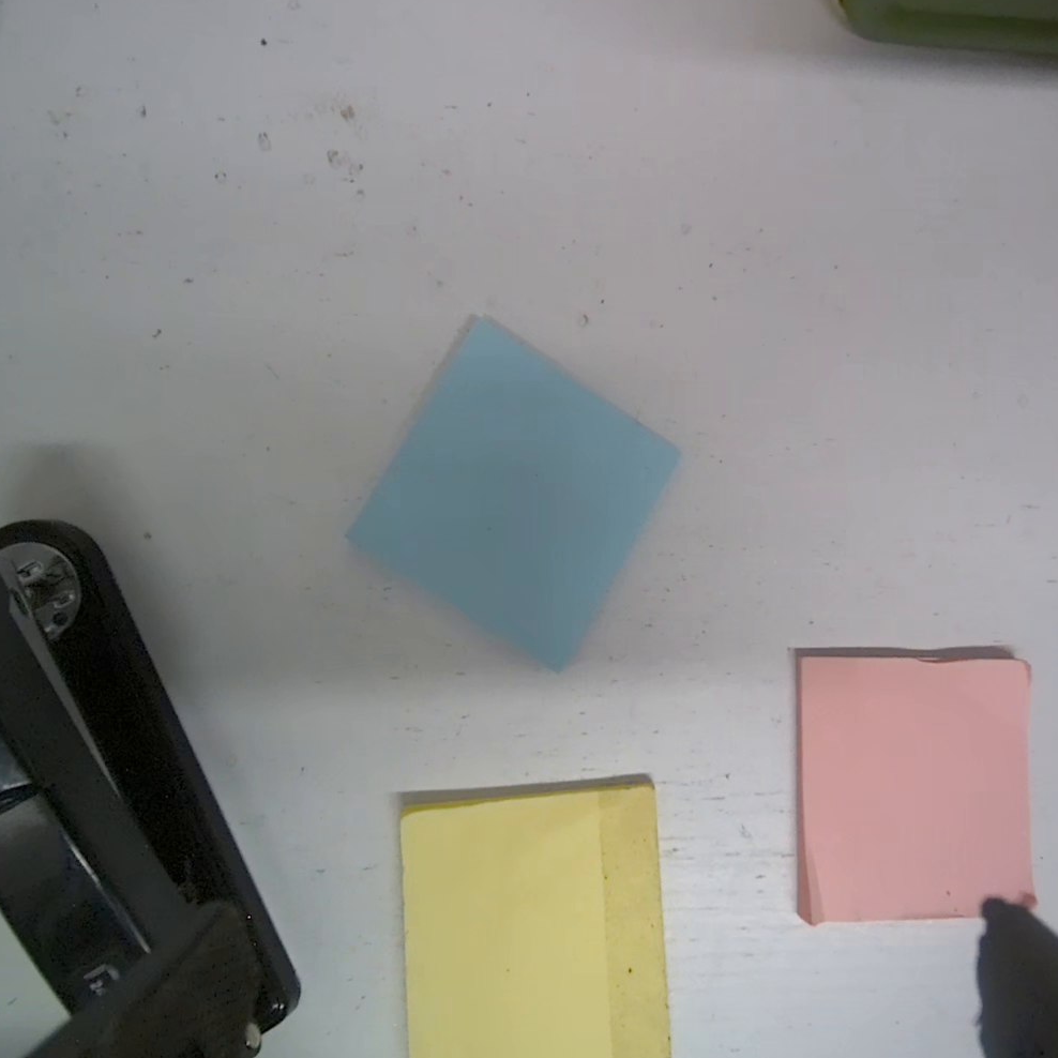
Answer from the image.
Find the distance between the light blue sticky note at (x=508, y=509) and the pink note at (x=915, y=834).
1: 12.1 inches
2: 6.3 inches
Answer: 2: 6.3 inches
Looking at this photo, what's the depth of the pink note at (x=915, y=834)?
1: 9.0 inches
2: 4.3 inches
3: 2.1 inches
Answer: 1: 9.0 inches
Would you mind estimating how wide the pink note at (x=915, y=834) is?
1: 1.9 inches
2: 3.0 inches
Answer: 2: 3.0 inches
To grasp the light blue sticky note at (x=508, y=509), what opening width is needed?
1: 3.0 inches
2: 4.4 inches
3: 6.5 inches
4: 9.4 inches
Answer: 1: 3.0 inches
